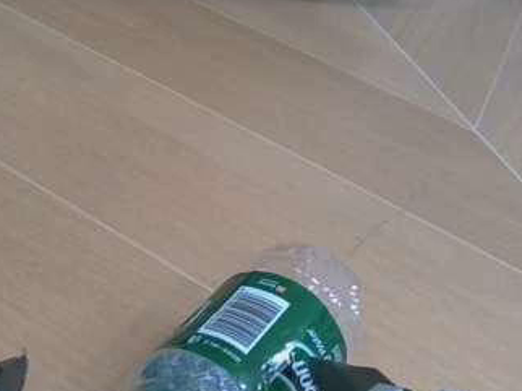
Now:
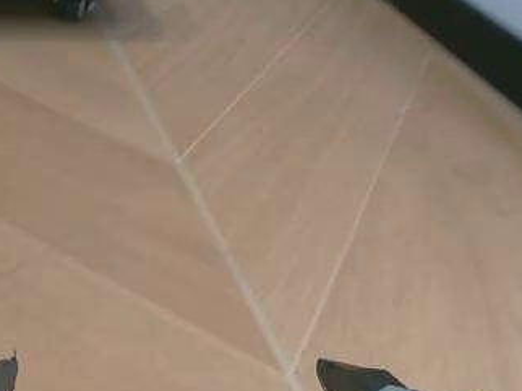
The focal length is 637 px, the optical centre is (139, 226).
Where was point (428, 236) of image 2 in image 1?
out of view
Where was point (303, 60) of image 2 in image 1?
out of view
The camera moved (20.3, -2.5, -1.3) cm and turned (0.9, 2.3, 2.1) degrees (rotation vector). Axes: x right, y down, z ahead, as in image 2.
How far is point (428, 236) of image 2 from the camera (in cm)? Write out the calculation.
Match in image 1: out of view, so can't triangulate
Depth ≈ 51.8 cm
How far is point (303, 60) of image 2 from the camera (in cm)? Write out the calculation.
Match in image 1: out of view, so can't triangulate
Depth ≈ 67.3 cm
